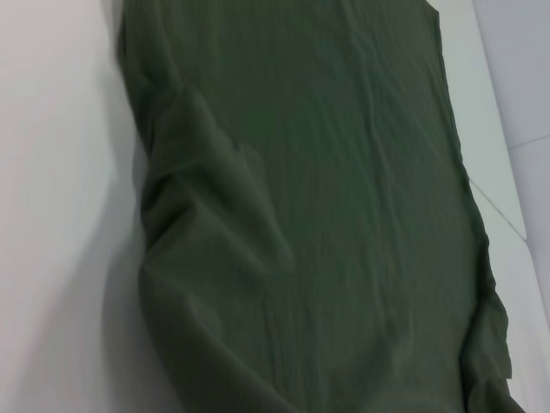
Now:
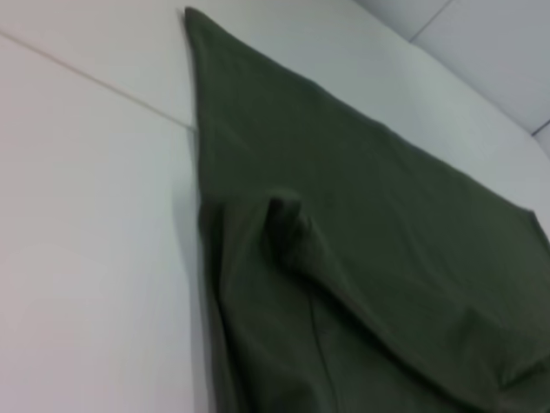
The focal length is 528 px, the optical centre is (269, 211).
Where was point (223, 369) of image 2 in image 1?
[144, 59]
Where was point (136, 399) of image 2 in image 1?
[57, 47]
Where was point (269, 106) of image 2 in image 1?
out of view
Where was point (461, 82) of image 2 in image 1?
out of view
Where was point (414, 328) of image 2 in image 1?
[319, 100]
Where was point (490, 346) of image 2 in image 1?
[376, 141]
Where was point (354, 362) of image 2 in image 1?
[263, 105]
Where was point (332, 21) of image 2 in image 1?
out of view
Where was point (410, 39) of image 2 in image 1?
out of view
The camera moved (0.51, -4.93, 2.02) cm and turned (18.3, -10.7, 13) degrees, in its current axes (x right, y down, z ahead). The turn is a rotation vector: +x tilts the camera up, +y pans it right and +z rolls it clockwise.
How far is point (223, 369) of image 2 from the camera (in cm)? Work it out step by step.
Same point in image 1: (144, 59)
Lens distortion: small
Corrected for the turn = (144, 59) rotated by (-18.3, 10.7, -13) degrees = (237, 252)
Shift in y = 252 − 369 = -117 px
Pixels from centre = 252 − 211 = 41 px
Depth = (focal length × move down − pixels from centre × move ahead) ÷ shift = (528 × (-4.93) − 41 × 2.02) ÷ (-117) = (-2603.04 − 82.82) ÷ (-117) = -2685.86 ÷ (-117) = 23.0 cm
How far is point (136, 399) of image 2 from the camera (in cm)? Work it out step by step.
Same point in image 1: (57, 47)
Lens distortion: small
Corrected for the turn = (57, 47) rotated by (-18.3, 10.7, -13) degrees = (159, 260)
Shift in y = 260 − 399 = -139 px
Pixels from centre = 260 − 211 = 49 px
Depth = (focal length × move down − pixels from centre × move ahead) ÷ shift = (528 × (-4.93) − 49 × 2.02) ÷ (-139) = (-2603.04 − 98.98) ÷ (-139) = -2702.02 ÷ (-139) = 19.4 cm
